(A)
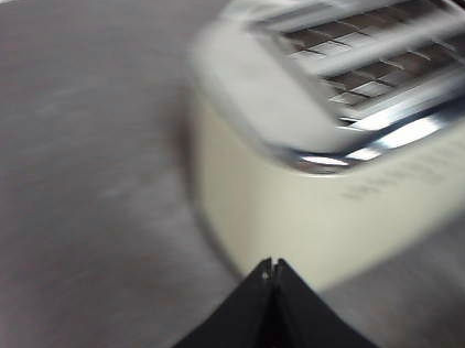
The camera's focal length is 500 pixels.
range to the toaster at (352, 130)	0.275 m
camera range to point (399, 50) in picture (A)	0.329 m
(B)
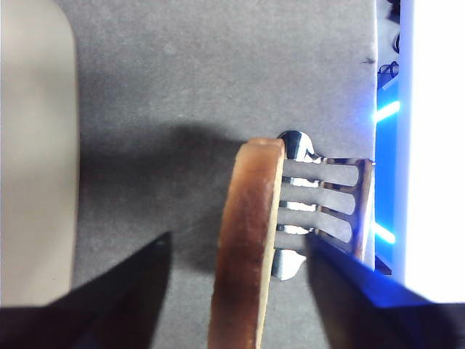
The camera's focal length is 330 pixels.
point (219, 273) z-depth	0.121 m
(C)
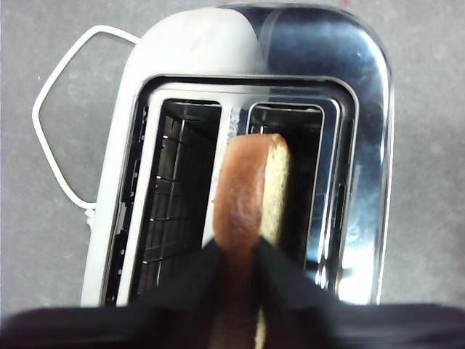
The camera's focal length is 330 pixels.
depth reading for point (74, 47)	0.443 m
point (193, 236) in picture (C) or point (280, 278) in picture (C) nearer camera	point (280, 278) in picture (C)
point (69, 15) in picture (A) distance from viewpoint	0.662 m
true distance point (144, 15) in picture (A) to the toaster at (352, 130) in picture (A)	0.470 m
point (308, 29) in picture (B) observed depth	0.259 m
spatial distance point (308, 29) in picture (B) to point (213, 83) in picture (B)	0.085 m
